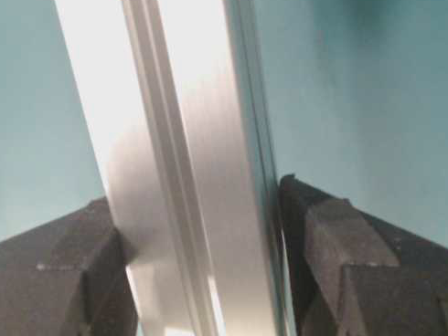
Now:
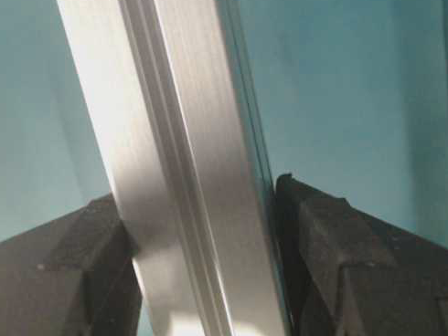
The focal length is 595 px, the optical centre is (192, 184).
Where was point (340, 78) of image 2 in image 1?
[417, 100]
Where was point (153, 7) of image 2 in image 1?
moved
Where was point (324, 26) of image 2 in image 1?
[388, 15]
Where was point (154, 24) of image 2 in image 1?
moved
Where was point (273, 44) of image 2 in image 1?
[302, 49]
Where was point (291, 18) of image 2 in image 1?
[331, 5]
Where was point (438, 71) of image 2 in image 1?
out of view
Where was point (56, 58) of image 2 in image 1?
out of view
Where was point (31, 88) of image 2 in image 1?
out of view
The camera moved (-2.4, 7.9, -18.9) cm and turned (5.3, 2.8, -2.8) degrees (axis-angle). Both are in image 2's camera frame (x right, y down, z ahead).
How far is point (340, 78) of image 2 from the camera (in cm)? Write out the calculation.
Same point in image 1: (417, 100)
Lens distortion: small
With the camera's turn undone = (417, 100) rotated by (-5.3, -2.8, 2.8) degrees = (385, 167)
Shift in y = 167 - 78 = 89 px
Pixels from centre = 167 - 184 = -17 px
Depth = (focal length * move down - pixels from centre * move ahead) / shift = (595 * 7.9 - (-17) * (-18.9)) / 89 = (4700.5 - 321.3) / 89 = 4379.2 / 89 = 49.2 cm
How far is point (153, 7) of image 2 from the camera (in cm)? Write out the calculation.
Same point in image 1: it moved, so can't triangulate
Depth ~ 11.2 cm
